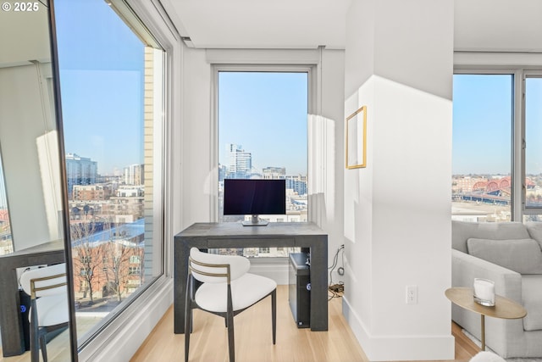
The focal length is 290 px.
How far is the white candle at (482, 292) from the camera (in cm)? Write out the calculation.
Edge pixels: (484, 278), (484, 306)
Real size ≈ 14.3 cm
Size in the image = 306 − 278 = 28 px
Depth = focal length × real size ÷ size in the image = 290 × 14.3 ÷ 28 = 148.1 cm
